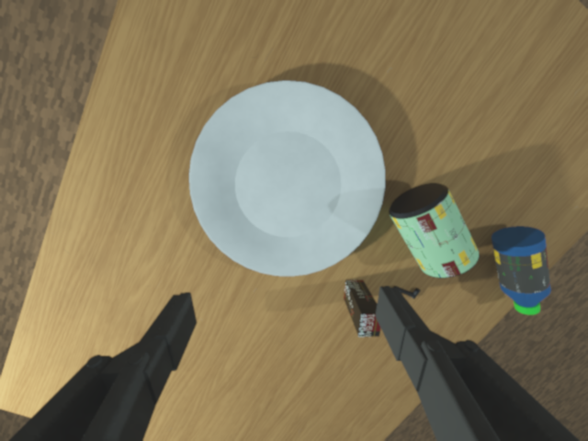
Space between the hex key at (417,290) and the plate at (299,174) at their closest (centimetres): 11.0
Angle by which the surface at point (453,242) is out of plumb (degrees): 86
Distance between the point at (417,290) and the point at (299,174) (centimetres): 26.8
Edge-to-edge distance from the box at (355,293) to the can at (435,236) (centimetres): 7.9
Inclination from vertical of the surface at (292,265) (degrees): 68
